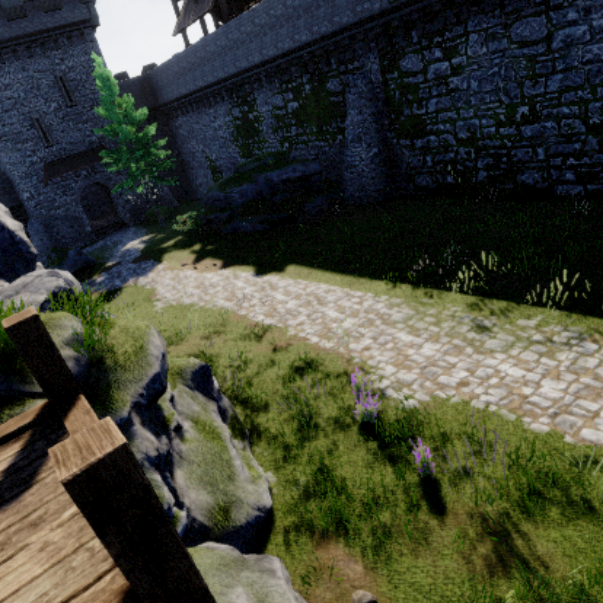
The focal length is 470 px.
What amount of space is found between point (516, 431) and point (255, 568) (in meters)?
5.19

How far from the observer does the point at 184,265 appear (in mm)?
23520

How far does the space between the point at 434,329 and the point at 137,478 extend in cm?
1068

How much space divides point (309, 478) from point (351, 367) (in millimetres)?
3557

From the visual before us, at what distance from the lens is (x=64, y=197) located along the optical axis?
35.3 metres

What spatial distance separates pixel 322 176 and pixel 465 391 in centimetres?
2152

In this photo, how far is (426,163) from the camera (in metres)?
23.0

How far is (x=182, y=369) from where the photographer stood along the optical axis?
947cm

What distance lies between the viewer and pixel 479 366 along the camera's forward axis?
33.7 feet

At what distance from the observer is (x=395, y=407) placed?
928 centimetres

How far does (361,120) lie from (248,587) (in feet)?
72.8

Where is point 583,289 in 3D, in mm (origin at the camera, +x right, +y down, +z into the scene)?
(6655, -205, 12019)

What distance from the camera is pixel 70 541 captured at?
10.0 ft

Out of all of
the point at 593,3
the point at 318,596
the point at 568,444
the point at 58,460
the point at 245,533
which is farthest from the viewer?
the point at 593,3

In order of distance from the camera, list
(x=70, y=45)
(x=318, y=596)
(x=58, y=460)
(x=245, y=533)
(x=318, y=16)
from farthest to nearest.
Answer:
(x=70, y=45), (x=318, y=16), (x=245, y=533), (x=318, y=596), (x=58, y=460)

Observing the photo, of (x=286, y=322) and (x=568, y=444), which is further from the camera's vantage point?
(x=286, y=322)

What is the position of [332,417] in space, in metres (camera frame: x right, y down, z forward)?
(0.61, 2.43, 9.56)

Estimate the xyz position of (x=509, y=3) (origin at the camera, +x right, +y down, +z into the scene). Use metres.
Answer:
(6.87, -9.95, 17.67)

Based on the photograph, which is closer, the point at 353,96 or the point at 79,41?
the point at 353,96

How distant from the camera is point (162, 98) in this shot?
1554 inches

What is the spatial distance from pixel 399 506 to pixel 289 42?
2489cm

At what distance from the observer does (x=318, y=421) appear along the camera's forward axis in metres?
9.69

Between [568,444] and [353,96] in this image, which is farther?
[353,96]
